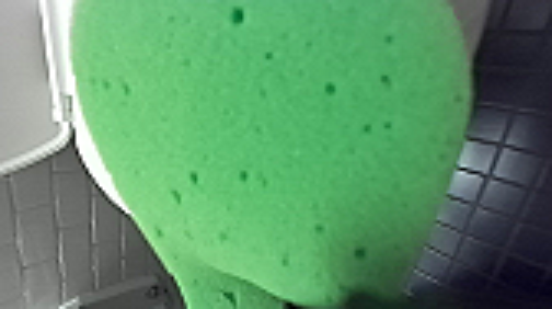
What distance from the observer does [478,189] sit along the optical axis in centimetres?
45.2

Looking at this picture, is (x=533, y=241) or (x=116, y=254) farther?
(x=116, y=254)

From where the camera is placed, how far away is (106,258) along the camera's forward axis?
2.856 ft

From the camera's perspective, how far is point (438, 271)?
1.666ft

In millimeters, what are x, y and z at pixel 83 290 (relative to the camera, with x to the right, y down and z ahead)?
(-551, 400, 852)

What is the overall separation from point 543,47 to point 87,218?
1018mm

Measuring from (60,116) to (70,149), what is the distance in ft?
1.198

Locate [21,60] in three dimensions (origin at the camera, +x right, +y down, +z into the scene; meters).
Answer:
(-0.338, -0.132, 0.390)

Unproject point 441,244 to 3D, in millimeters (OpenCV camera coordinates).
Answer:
(304, 154, 499)

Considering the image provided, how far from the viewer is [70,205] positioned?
2.475ft

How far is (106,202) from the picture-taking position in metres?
0.811

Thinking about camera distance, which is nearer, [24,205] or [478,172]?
[478,172]

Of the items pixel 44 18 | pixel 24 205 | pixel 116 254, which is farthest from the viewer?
pixel 116 254

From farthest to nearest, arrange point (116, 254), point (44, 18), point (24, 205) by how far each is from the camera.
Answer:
point (116, 254)
point (24, 205)
point (44, 18)

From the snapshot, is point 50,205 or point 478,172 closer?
point 478,172

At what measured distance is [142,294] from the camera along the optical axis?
952 mm

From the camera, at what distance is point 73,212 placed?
765 millimetres

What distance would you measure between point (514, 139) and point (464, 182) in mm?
91

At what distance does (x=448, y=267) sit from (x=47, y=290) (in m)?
0.977

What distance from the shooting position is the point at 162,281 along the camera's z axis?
40.00 inches

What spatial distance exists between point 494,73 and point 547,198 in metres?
0.191

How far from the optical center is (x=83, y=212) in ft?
2.568

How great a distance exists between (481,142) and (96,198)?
2.923 feet
